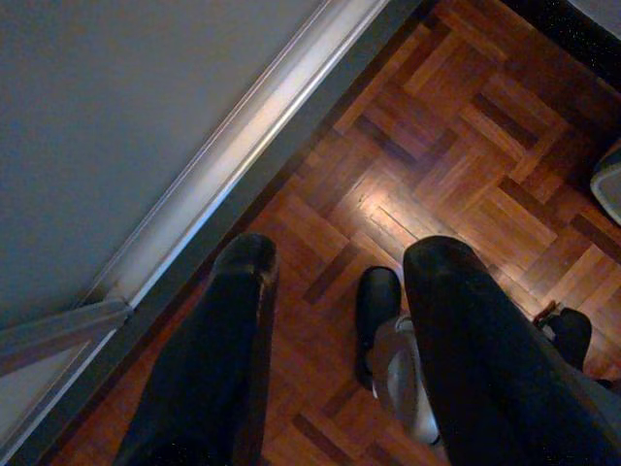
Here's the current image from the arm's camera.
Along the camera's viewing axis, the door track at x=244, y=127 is 20.0 inches out.
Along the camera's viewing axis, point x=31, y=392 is 19.6 inches out.
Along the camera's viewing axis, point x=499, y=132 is 24.8 inches out.
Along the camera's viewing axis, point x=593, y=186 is 22.8 inches out.
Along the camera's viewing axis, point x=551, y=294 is 24.5 inches out.
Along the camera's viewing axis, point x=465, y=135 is 24.9 inches out.
